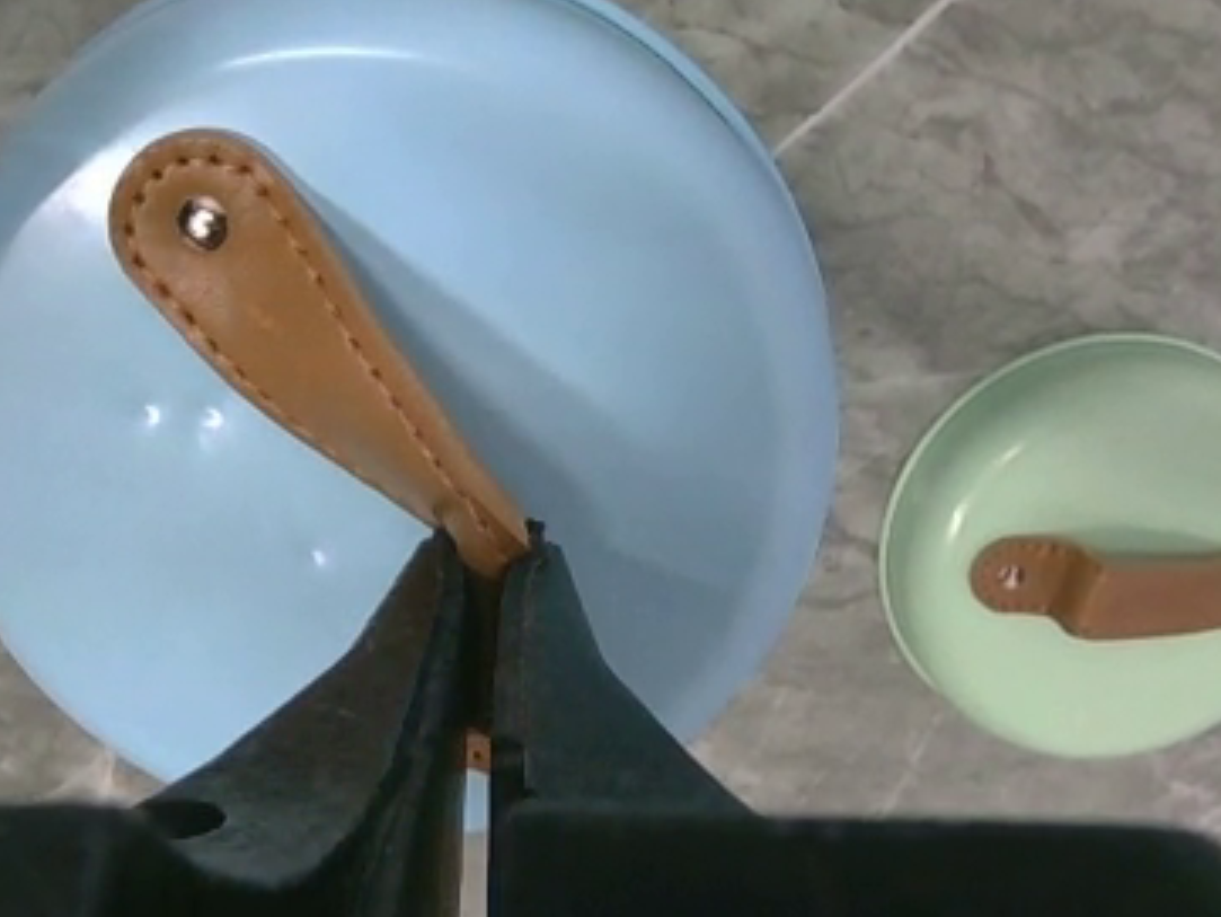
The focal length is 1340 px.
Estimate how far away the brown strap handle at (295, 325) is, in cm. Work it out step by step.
Physical size ≈ 5.6 cm
Opposite edges: (142, 153), (507, 563)
Size in the image = √((507 - 142)² + (563 - 153)²) = 549 px
Depth = focal length · physical size / size in the image = 1340 · 5.6 / 549 = 13.7 cm
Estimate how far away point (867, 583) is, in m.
0.34
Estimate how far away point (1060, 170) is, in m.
0.31
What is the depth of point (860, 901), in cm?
3.2
